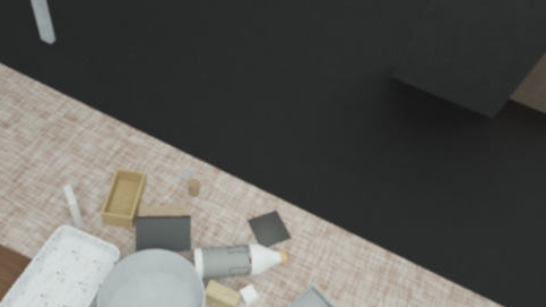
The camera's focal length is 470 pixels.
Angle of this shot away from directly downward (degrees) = 39
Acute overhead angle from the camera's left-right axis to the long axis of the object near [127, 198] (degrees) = 86
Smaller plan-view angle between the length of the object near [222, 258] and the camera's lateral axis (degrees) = 10
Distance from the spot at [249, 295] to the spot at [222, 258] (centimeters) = 10
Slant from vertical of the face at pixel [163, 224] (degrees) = 54
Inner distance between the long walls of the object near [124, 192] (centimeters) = 6
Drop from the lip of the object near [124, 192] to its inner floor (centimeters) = 4
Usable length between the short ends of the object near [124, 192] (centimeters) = 12
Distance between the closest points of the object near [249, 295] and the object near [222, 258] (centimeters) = 2
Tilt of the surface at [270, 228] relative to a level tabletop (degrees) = 0
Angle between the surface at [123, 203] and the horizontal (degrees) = 0
